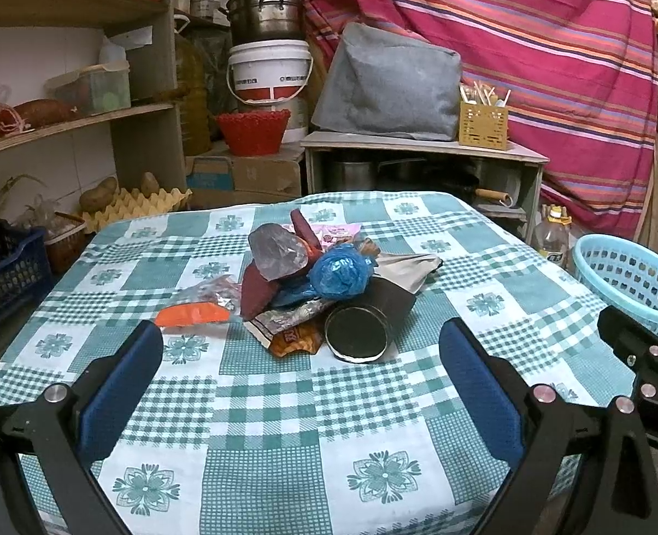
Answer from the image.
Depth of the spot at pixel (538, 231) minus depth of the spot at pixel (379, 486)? 0.987 m.
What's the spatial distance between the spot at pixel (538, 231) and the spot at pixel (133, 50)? It comes to 1.558 m.
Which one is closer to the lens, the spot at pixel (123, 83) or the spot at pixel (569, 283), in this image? the spot at pixel (569, 283)
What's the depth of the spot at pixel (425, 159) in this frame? 1.064 m.
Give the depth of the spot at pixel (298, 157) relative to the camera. I'd estimate 0.887 m.
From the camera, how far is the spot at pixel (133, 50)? Somewhere near 0.692 m.
